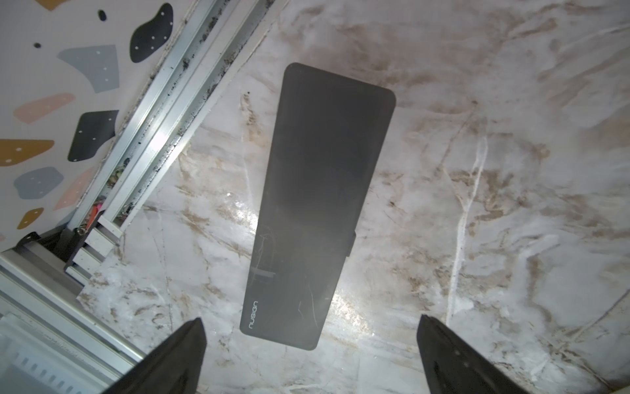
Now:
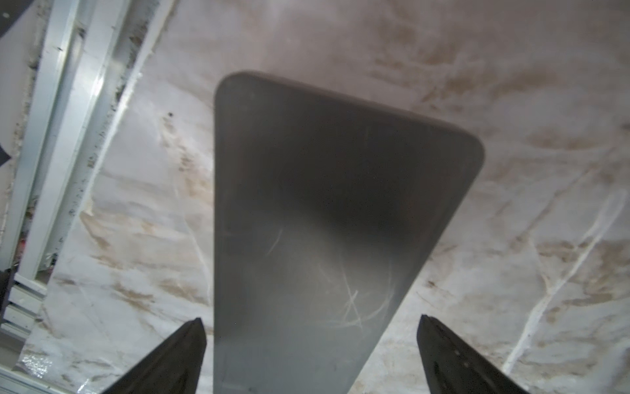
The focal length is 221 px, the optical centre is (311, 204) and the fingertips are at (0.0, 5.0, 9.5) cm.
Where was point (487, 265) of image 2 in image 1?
[423, 188]
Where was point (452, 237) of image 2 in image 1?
[400, 168]
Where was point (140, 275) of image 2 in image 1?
[204, 201]
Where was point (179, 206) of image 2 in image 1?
[242, 148]
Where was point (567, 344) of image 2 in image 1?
[488, 256]
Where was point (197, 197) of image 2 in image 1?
[253, 142]
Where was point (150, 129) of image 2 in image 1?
[236, 100]
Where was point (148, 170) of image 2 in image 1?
[229, 124]
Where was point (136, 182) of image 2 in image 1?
[219, 132]
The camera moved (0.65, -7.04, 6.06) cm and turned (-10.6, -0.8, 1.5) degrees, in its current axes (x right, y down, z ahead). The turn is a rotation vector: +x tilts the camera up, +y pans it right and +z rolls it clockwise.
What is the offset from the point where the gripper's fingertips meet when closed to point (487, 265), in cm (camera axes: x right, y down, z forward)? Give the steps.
Match in image 1: (423, 188)
Lens distortion: small
Corrected for the turn = (423, 188) rotated by (10.6, 0.8, -1.5) degrees = (430, 142)
Shift in y = 142 − 265 = -123 px
Pixels from centre = 142 − 204 = -62 px
Depth = (focal length × move down − pixels from centre × move ahead) / shift = (221 × (-7.04) − (-62) × 6.06) / (-123) = (-1555.84 − (-375.72)) / (-123) = -1180.12 / (-123) = 9.6 cm
Right of the camera ≈ 7.6 cm
Down from the camera ≈ 2.4 cm
Offset = (right, down, depth) − fingertips = (7.6, 2.4, 9.6) − (0.0, 5.0, 9.5) = (7.6, -2.6, 0.1) cm
Is that point where the fingertips would close? no
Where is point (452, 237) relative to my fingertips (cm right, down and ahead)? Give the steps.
Match in image 1: (400, 168)
Lens distortion: small
Corrected for the turn = (400, 168) rotated by (10.6, 0.8, -1.5) degrees = (407, 121)
Shift in y = 121 − 237 = -116 px
Pixels from centre = 121 − 204 = -83 px
Depth = (focal length × move down − pixels from centre × move ahead) / shift = (221 × (-7.04) − (-83) × 6.06) / (-116) = (-1555.84 − (-502.98)) / (-116) = -1052.86 / (-116) = 9.1 cm
Right of the camera ≈ 5.8 cm
Down from the camera ≈ 1.2 cm
Offset = (right, down, depth) − fingertips = (5.8, 1.2, 9.1) − (0.0, 5.0, 9.5) = (5.8, -3.8, -0.4) cm
Is that point where the fingertips would close? no
